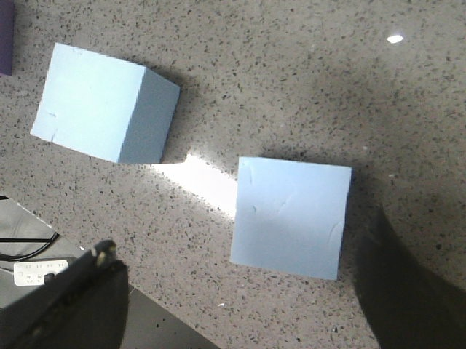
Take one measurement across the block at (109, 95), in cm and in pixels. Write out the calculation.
True size ≈ 5.8 cm
Edges: (92, 155), (120, 59)
Size in pixels = √((120 − 92)² + (155 − 59)²) = 100 px
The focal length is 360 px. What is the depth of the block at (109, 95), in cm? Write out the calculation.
Depth = focal length × true size ÷ size in pixels = 360 × 5.8 ÷ 100 = 20.9 cm
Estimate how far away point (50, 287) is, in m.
0.085
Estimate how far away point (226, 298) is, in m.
0.257
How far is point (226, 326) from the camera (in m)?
0.257
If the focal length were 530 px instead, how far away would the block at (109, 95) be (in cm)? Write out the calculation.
Depth = focal length × true size ÷ size in pixels = 530 × 5.8 ÷ 100 = 30.7 cm
